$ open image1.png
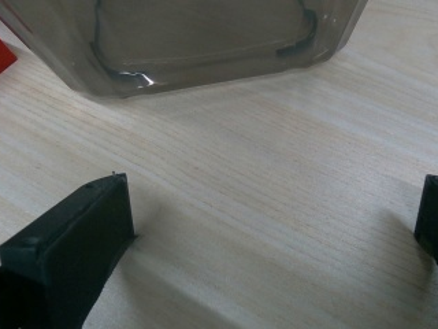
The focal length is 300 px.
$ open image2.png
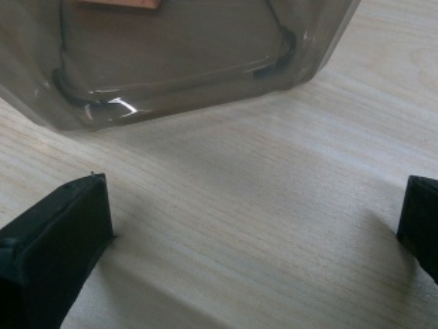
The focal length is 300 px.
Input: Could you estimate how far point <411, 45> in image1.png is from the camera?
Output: 5.1 inches.
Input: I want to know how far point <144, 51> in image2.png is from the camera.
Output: 5.3 inches.
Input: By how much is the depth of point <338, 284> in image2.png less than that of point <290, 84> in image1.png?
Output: 1.4 inches.
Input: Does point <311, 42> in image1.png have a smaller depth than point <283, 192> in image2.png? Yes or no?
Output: No.
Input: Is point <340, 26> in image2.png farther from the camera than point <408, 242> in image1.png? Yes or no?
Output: Yes.
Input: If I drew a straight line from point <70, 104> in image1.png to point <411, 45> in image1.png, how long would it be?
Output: 6.0 inches.
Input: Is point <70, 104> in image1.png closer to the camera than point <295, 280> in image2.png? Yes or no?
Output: No.
